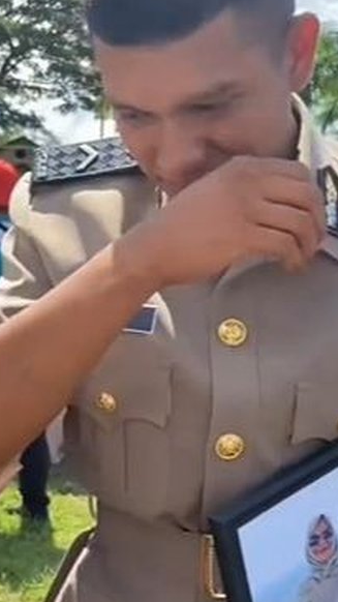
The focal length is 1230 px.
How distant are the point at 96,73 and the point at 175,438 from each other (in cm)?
34

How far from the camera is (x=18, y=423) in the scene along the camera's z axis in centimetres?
104

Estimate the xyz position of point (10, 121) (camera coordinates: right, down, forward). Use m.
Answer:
(-4.46, -5.05, 34.61)

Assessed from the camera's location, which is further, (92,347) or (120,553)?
(120,553)

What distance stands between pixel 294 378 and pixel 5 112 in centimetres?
3433

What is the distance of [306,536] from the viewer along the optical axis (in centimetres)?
111

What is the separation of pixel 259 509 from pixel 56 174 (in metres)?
0.39

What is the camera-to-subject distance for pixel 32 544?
15.2 feet

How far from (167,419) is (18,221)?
0.80 ft

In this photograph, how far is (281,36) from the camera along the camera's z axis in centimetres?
108

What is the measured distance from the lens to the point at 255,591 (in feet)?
3.54

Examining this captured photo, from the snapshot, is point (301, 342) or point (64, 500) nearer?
point (301, 342)

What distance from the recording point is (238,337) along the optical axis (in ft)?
3.69

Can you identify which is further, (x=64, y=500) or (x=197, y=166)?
(x=64, y=500)

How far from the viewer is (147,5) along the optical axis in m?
1.02

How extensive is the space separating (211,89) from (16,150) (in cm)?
670

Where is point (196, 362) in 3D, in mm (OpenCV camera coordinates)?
(26, 56, 1122)

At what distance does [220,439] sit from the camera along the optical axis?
1.11 metres

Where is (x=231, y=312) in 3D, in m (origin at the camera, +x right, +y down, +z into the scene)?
(0.06, 0.01, 1.13)

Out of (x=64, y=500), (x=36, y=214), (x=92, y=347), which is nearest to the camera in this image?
(x=92, y=347)

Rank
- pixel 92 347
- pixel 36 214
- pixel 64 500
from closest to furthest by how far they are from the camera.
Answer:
pixel 92 347
pixel 36 214
pixel 64 500

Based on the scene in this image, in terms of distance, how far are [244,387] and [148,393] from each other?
9cm

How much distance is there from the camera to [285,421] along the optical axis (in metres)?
1.12
